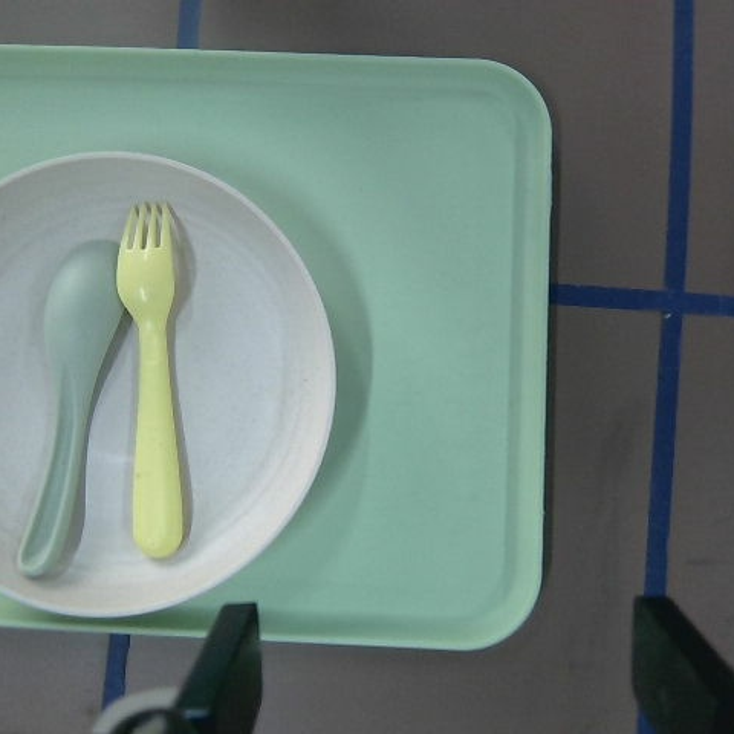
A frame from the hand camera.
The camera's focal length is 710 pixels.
Question: If I wanted my jaws lined up with the fork, how far would I slide sideways?
Answer: Left 11.7 centimetres

Question: tcp to the plate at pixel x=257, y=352 along the approach axis, how far
Answer: 17.0 centimetres

Question: Tell me whether the plate sits left of the fingers.
Answer: Yes

Question: After a 40 centimetres push forward along its pointing axis, is the end effector still shy of the tray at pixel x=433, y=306?
Answer: No

Question: Is it an upward or downward move in the gripper's image to point at the plate?
Answer: Up

Question: How far to go forward till I'm level with the fork?
Answer: 15.7 centimetres

